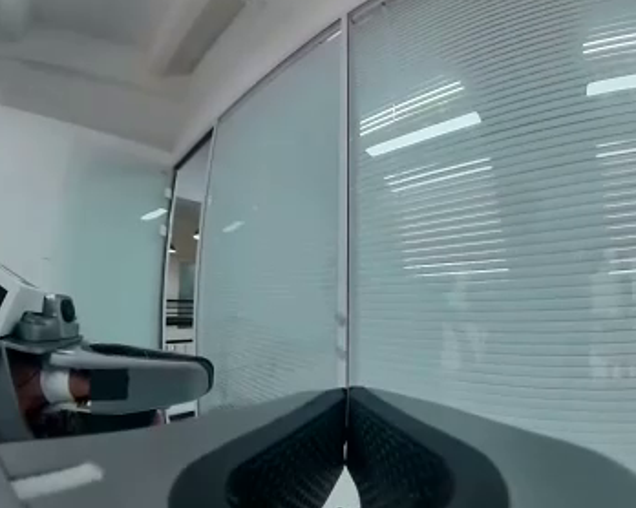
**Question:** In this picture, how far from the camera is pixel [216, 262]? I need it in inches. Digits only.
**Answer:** 59.5

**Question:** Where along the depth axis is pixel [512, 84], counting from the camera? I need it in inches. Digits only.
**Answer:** 20.6

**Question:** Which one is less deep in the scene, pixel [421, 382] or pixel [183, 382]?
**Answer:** pixel [183, 382]

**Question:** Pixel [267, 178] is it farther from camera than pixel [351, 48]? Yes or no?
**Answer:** Yes.

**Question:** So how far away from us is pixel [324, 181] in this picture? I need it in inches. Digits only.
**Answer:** 37.3

